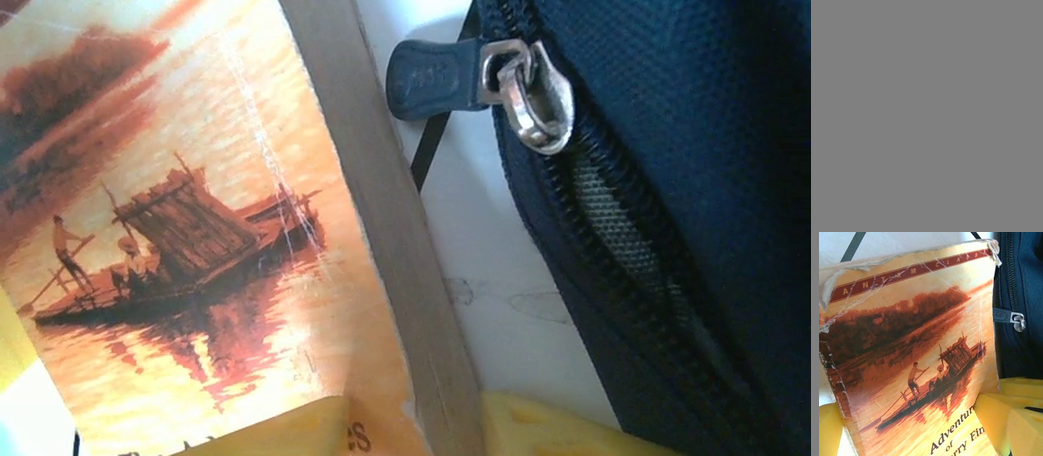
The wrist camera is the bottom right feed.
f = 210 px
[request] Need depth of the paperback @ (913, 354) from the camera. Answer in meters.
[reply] 0.097
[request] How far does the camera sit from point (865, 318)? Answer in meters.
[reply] 0.077
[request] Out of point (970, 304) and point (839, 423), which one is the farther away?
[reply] point (970, 304)
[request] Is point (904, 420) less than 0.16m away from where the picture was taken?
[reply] yes
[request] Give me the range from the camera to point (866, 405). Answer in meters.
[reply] 0.087
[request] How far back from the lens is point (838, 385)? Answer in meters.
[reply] 0.078
